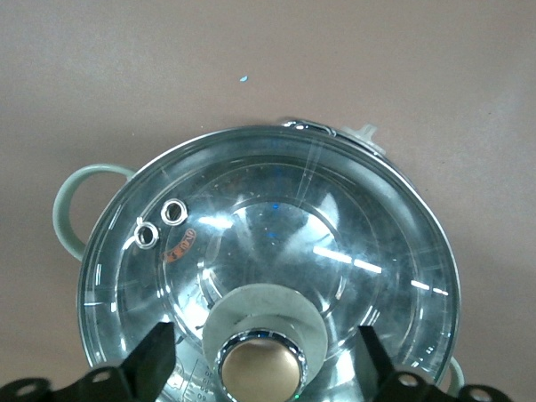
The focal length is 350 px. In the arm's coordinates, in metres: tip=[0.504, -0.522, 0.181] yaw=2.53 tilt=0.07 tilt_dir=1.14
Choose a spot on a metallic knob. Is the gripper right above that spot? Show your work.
Metallic knob: at (263, 371)
Spot straight below the gripper: (265, 346)
Offset right in the image: about -0.001 m
Offset up in the image: about -0.008 m
Image right, in the arm's axes = (cos(yaw), sin(yaw)) = (cos(2.53), sin(2.53)) = (-0.819, 0.574)
Image up, in the arm's axes = (-sin(yaw), cos(yaw)) = (-0.574, -0.819)
Move = offset right * image right + offset up * image up = -0.001 * (-0.819, 0.574) + (-0.008) * (-0.574, -0.819) = (0.005, 0.006) m
Goal = tip + move = (0.504, -0.522) + (0.005, 0.006) = (0.509, -0.516) m
Length of the move = sqrt(0.005^2 + 0.006^2) = 0.008 m
Lined up (within 0.02 m)? 0.008 < 0.02, so yes
